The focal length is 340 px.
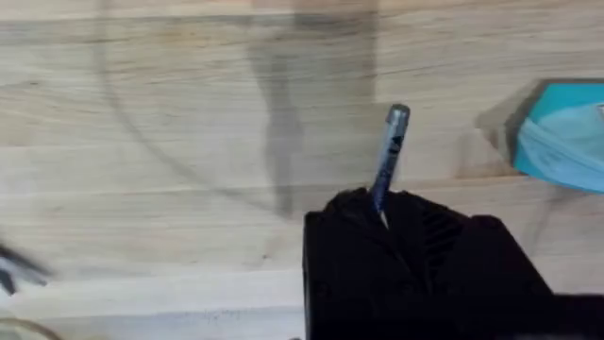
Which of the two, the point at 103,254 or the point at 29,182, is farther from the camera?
the point at 103,254

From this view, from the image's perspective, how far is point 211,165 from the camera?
0.292 meters

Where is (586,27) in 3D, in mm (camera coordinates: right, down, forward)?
(217, -110, 260)

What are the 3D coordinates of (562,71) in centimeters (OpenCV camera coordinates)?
(20.9, -8.1, 27.3)

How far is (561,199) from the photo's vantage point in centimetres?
32.3

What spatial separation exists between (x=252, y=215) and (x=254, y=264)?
5.5cm

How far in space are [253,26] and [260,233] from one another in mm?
178

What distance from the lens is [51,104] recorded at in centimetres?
26.4

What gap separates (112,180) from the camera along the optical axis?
0.293m

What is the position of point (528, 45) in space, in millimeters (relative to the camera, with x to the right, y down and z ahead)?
(176, -98, 263)

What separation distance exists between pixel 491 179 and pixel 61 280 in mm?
415

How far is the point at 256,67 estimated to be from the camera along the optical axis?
0.260 meters

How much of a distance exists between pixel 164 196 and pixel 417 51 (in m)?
0.240

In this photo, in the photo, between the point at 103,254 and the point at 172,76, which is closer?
the point at 172,76

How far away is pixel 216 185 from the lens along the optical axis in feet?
0.984

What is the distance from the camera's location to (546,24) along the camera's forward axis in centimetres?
25.7

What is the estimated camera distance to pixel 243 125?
0.279 m

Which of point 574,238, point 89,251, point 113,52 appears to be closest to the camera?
point 113,52

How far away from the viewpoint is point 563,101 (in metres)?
0.257

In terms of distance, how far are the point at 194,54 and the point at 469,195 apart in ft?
0.869

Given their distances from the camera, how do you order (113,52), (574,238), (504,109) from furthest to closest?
(574,238), (504,109), (113,52)

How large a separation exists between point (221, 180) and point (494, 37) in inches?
9.60

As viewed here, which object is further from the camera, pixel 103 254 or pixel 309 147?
pixel 103 254
